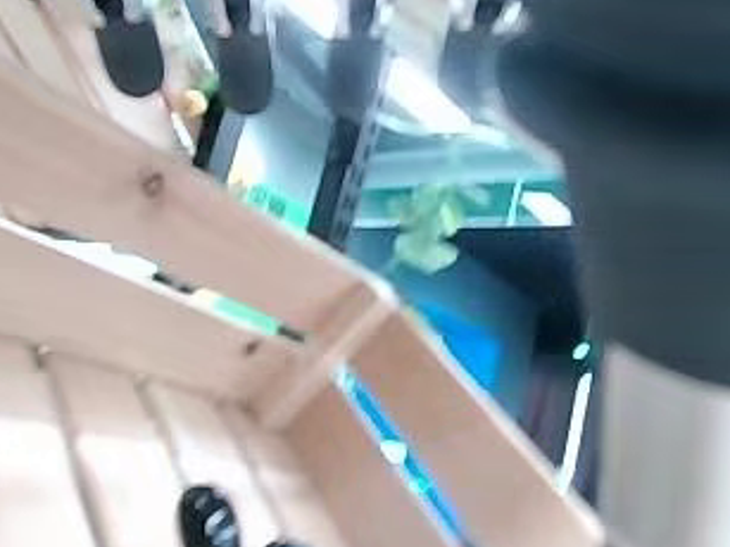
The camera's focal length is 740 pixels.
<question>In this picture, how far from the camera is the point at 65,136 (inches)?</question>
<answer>Approximately 10.5 inches.</answer>
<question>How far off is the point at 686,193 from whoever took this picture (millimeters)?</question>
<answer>Approximately 63 millimeters.</answer>
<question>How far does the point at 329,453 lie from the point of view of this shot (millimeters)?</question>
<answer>Approximately 397 millimeters.</answer>
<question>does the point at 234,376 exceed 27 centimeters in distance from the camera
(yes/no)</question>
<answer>Yes.</answer>
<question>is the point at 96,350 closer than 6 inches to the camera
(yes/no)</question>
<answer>No.</answer>
